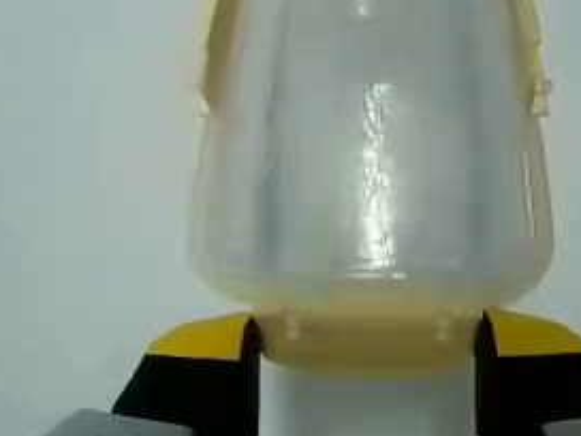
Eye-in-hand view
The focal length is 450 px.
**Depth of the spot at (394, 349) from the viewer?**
It's roughly 11.6cm from the lens.

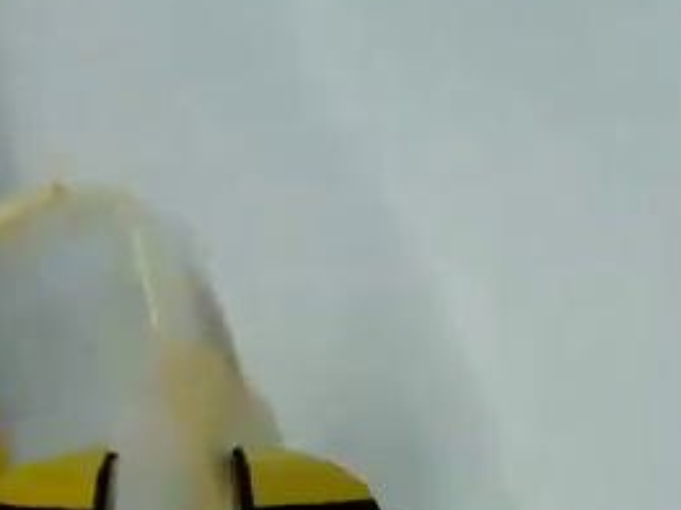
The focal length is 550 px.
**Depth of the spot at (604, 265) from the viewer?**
It's roughly 21.1cm from the lens.

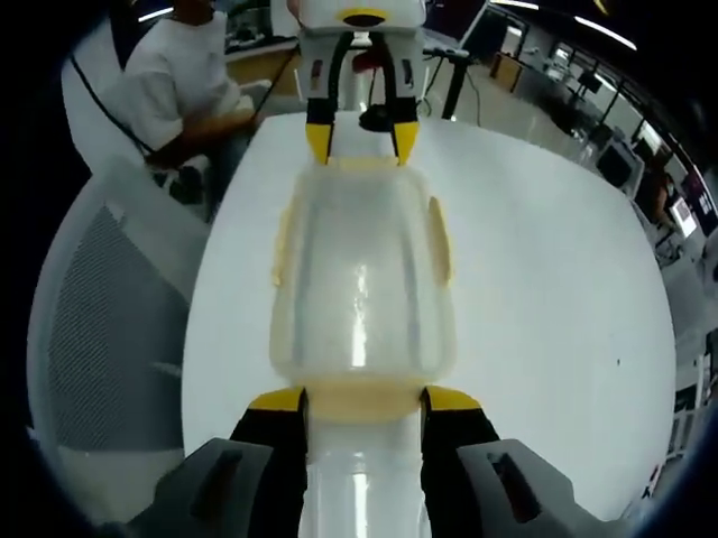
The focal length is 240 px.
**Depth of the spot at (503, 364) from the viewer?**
It's roughly 20.0cm from the lens.

